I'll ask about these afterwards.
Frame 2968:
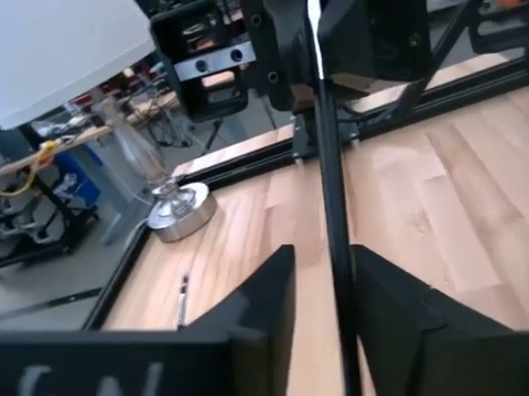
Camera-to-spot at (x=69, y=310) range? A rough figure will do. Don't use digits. ninety-eight inches
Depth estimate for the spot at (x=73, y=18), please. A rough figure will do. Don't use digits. eighteen inches
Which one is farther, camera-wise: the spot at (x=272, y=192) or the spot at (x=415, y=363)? the spot at (x=272, y=192)
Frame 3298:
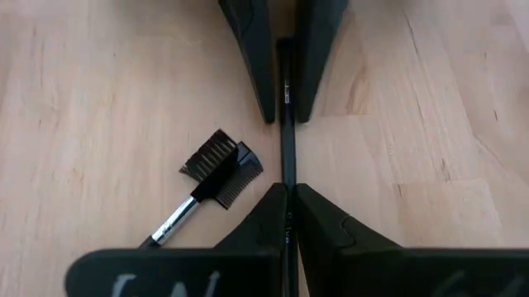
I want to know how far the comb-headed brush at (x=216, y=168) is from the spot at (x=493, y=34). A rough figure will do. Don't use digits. six inches
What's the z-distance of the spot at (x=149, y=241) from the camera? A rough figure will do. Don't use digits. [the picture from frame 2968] twenty-seven inches
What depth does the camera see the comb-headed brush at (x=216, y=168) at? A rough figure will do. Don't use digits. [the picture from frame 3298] four inches
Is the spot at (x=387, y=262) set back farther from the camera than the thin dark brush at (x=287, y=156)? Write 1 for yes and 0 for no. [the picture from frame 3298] 0
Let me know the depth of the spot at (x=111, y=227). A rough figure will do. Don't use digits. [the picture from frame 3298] four inches
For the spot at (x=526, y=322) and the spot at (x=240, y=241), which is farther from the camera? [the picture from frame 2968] the spot at (x=240, y=241)
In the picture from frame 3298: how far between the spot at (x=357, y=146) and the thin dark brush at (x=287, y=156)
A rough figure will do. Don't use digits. one inch
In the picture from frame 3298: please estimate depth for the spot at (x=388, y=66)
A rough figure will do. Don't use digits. five inches
